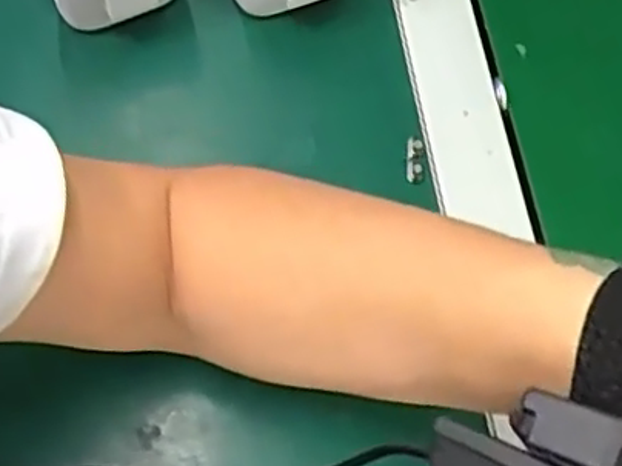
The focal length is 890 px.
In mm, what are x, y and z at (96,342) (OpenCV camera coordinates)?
(-82, 42, 342)

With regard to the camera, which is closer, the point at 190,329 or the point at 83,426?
the point at 190,329

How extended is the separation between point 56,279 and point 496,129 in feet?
0.795

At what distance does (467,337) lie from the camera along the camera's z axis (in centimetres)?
26.3

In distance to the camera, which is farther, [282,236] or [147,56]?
[147,56]

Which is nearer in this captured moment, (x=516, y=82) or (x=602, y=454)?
(x=602, y=454)

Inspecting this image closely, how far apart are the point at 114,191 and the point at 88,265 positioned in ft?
0.093

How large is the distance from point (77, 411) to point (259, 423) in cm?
8.0

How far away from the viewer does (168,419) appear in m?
0.395

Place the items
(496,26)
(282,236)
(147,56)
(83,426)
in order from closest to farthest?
1. (282,236)
2. (83,426)
3. (147,56)
4. (496,26)

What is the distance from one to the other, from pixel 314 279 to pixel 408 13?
235 millimetres

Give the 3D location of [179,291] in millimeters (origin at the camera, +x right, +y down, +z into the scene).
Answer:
(-47, 21, 319)

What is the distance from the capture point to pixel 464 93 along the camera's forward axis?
1.489ft

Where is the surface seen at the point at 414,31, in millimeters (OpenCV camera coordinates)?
(56, -110, 482)

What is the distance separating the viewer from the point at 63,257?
0.317 m

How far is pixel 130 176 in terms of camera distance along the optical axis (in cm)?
32.9

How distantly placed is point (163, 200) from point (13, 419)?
0.453 feet

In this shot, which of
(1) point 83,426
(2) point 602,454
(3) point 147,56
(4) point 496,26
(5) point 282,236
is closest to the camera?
(2) point 602,454

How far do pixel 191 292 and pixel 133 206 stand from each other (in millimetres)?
38

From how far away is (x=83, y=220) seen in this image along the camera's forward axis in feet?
1.049

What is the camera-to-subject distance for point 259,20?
475mm

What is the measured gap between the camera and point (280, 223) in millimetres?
310

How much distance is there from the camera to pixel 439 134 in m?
0.455
